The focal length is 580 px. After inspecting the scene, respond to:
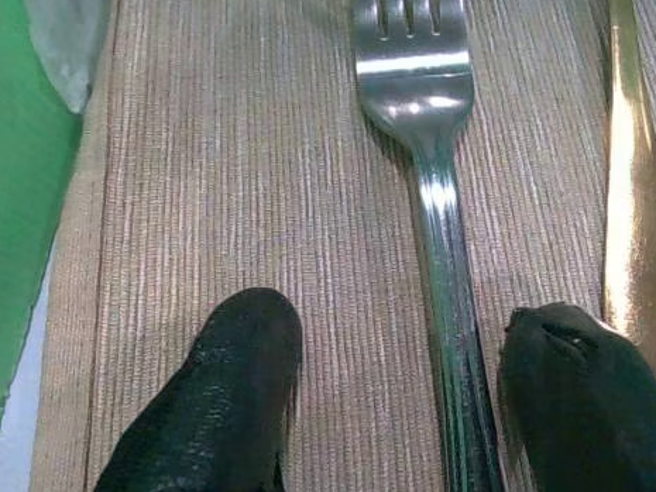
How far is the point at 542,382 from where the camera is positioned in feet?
0.28

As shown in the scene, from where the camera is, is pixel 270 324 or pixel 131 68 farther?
pixel 131 68

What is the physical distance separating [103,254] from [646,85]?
127 mm

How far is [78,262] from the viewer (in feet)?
0.40

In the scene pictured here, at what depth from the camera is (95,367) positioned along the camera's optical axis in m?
0.11

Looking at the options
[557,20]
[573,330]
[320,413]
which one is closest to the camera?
[573,330]

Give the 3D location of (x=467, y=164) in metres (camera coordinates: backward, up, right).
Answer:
(-0.125, 0.018, 0.030)

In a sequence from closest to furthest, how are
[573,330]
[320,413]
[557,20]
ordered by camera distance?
[573,330]
[320,413]
[557,20]

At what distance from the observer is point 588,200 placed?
119 mm

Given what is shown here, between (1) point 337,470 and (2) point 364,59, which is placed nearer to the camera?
(1) point 337,470

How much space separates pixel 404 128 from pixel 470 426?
6.2cm

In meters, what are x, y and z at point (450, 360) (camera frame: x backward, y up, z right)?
(-0.104, -0.021, 0.022)

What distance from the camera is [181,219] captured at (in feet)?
0.41

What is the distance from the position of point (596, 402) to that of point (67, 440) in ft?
0.31

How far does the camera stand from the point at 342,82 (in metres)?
0.14

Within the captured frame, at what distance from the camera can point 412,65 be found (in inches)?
4.96

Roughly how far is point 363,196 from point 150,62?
0.06 m

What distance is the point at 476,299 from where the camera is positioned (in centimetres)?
11.1

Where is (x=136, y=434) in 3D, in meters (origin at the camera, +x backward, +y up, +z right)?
(-0.066, -0.022, -0.022)

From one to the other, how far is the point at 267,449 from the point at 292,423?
0.03 meters

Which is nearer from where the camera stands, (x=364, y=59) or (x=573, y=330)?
(x=573, y=330)

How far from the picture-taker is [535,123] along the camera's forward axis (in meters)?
0.13

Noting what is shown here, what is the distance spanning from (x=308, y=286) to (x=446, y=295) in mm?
28
